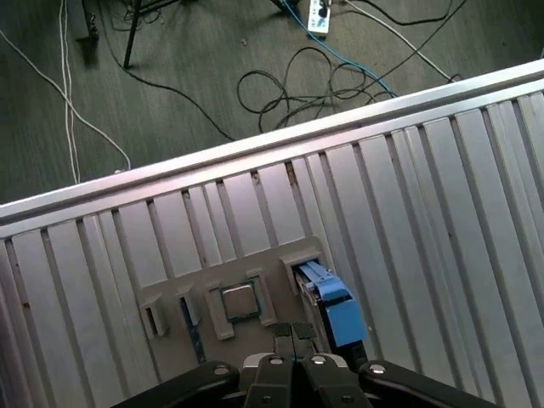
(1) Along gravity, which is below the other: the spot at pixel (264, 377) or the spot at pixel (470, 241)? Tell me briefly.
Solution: The one that's lower is the spot at pixel (470, 241).
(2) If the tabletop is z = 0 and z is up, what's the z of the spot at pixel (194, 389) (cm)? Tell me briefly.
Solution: Measured up from the tabletop, the spot at pixel (194, 389) is at 27.9 centimetres.
